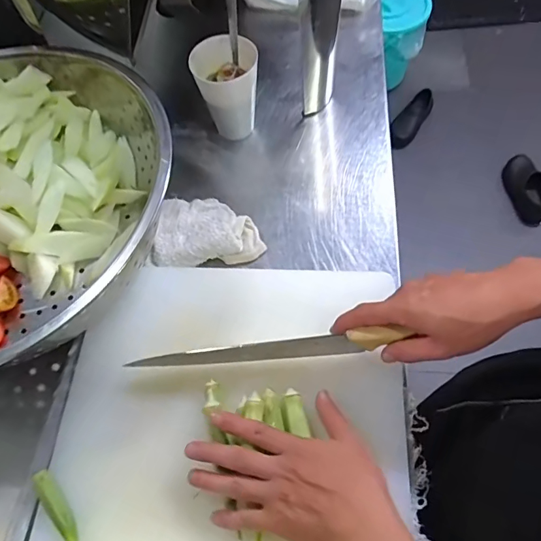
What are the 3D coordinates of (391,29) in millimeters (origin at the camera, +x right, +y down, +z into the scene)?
(436, -871, 1595)

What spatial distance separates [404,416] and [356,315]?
0.392ft

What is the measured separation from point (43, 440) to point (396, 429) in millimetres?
359

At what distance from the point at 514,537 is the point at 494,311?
16.5cm

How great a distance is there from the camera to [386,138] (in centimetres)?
61.4

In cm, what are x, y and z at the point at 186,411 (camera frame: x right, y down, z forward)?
(-8.6, 14.5, 45.3)

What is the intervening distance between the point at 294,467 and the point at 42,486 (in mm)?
242

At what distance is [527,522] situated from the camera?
31.9cm

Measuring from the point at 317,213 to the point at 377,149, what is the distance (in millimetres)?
133

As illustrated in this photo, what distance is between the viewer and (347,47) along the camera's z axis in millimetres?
684

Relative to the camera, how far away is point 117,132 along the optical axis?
0.603 metres

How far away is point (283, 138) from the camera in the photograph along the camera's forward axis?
66.2 cm

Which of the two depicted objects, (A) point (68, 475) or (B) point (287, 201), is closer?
(A) point (68, 475)

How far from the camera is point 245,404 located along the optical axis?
422 millimetres

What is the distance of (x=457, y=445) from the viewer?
16.80 inches

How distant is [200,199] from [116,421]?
0.970 ft

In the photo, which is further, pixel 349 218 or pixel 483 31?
pixel 483 31

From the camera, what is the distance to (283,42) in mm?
730

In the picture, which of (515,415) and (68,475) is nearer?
(515,415)

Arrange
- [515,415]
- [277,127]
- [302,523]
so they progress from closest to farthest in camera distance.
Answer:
[302,523], [515,415], [277,127]

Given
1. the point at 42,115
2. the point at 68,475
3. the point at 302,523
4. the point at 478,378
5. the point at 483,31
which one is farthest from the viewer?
the point at 483,31

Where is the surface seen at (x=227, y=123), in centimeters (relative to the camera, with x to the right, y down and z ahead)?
(-6.1, -20.8, 62.1)

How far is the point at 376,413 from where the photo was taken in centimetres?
44.6
